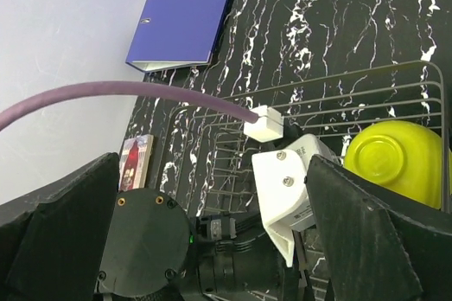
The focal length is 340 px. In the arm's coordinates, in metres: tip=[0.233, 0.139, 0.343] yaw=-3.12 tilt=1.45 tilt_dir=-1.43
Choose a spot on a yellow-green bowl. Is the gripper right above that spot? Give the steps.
Yellow-green bowl: pixel (397, 154)
Spot straight below the gripper: (287, 188)
Error right in the image ≈ 0.011 m
Error up in the image ≈ 0.073 m
Image right, in the arm's axes = (cos(yaw), sin(yaw)) = (cos(-3.12), sin(-3.12)) = (-1.000, -0.022)
Image up, in the arm's axes = (-sin(yaw), cos(yaw)) = (0.022, -1.000)
Move = error right × image right + error up × image up = 0.011 × (-1.000, -0.022) + 0.073 × (0.022, -1.000) = (-0.009, -0.073) m
Target = tip + move = (0.233, 0.139) + (-0.009, -0.073) = (0.224, 0.066) m
Distance to move = √((-0.009)² + (-0.073)²) = 0.074 m
Lined up (within 0.02 m)? 0.074 ≥ 0.02, so no
